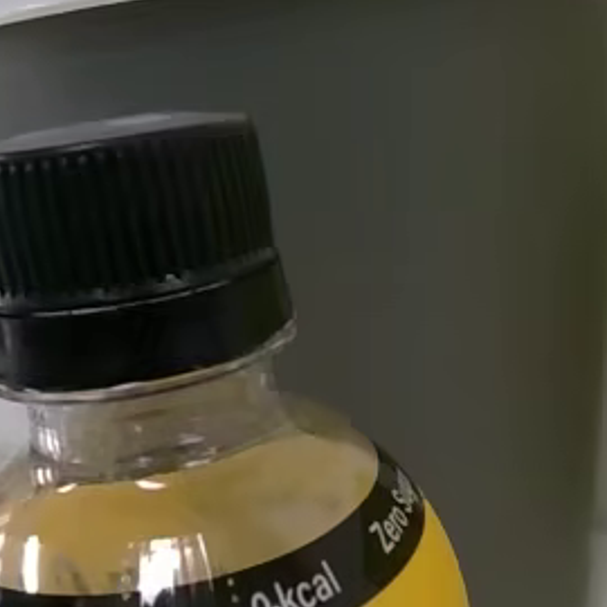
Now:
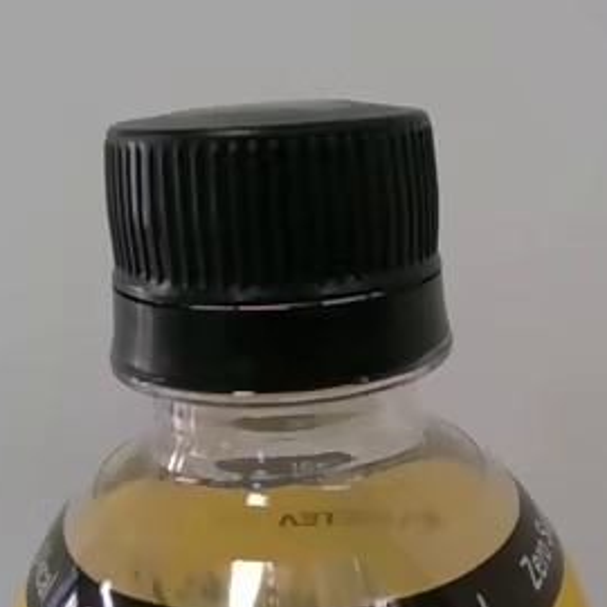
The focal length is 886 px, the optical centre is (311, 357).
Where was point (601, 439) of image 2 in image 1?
out of view
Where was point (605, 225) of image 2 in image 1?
out of view
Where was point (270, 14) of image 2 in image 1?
out of view
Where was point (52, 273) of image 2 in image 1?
out of view
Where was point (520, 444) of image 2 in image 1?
out of view
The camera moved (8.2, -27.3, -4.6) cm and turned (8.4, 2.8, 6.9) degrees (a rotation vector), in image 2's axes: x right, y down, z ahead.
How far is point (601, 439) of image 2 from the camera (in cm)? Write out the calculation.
Match in image 1: out of view, so can't triangulate
Depth by eye ~ 29.7 cm
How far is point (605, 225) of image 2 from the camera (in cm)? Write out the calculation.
Match in image 1: out of view, so can't triangulate
Depth by eye ~ 27.6 cm
